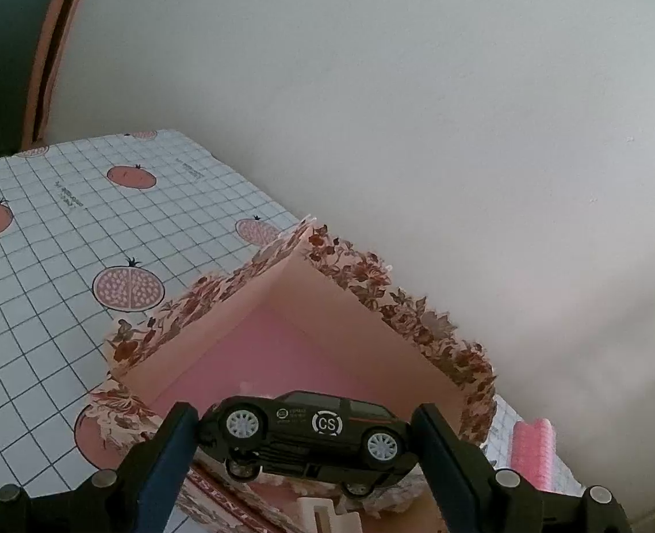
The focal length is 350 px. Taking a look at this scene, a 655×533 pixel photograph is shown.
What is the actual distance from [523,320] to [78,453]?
594 mm

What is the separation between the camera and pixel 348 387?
13.52 inches

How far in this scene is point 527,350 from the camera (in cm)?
51.2

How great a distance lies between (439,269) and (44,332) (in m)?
0.529

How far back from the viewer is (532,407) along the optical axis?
528 mm

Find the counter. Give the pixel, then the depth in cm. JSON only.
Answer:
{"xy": [15, 276], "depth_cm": 23.0}

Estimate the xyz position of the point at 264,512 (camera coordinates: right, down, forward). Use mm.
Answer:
(-27, 110, 129)

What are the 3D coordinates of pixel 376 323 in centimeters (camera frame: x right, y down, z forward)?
(4.8, 5.5, 33.8)

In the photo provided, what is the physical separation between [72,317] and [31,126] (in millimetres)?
1279

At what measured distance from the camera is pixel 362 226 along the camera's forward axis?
0.587 meters

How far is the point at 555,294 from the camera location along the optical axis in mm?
472

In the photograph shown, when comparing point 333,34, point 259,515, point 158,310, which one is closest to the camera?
point 259,515

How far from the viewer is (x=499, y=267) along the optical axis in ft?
1.656

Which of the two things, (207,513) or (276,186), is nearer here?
(207,513)

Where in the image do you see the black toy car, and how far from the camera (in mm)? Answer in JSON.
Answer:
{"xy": [312, 429], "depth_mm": 99}

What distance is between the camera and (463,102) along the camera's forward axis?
0.459 meters

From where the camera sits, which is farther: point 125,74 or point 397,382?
point 125,74

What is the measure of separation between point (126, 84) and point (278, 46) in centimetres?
47.1

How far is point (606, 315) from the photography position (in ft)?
1.429
